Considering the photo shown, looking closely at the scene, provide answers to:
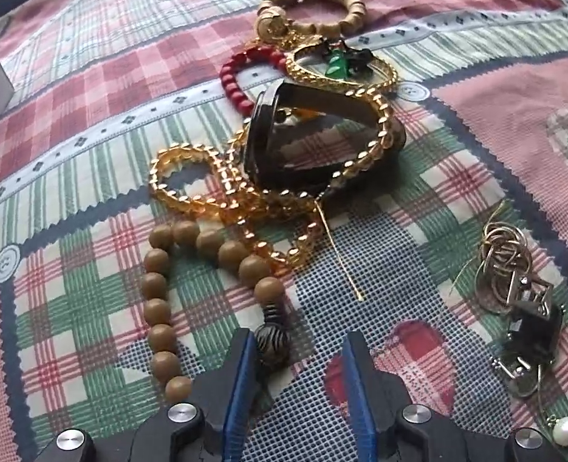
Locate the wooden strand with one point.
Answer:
[160,306]

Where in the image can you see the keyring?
(520, 306)

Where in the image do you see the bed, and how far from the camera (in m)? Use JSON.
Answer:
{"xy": [511, 136], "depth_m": 0.176}

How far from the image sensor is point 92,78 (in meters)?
0.240

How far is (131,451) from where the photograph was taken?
6.1cm

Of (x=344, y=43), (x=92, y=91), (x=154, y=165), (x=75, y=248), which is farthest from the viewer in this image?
(x=92, y=91)

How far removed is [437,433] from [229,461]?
0.044m

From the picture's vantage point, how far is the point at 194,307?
14.0cm

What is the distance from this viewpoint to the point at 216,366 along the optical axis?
127 millimetres

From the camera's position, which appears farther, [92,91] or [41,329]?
[92,91]

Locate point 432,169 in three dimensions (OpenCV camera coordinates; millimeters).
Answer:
(69, -29, 164)

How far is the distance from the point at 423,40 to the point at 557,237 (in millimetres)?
170

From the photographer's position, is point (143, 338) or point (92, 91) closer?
point (143, 338)

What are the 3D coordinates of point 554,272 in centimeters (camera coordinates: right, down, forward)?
(11.7, 1.7, 13.1)

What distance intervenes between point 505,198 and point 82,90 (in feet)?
0.905

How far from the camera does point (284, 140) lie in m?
0.183

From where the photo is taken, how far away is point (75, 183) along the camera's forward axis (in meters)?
0.180

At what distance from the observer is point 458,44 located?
0.226 meters

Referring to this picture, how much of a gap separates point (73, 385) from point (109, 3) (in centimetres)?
40.4

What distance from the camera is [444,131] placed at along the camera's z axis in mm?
175
